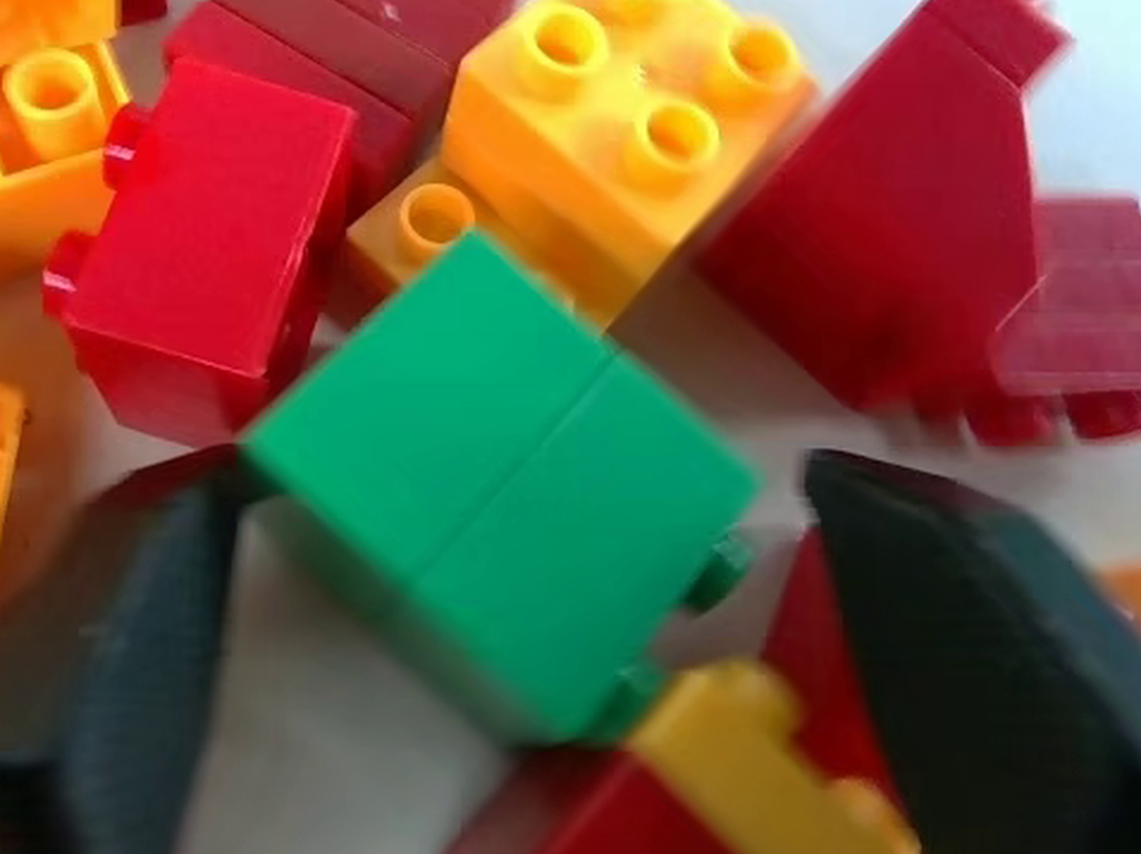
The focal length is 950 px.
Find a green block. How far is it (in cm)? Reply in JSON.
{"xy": [404, 430], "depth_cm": 8.7}
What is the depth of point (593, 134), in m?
0.103
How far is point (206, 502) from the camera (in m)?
0.081
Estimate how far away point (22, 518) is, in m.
0.101
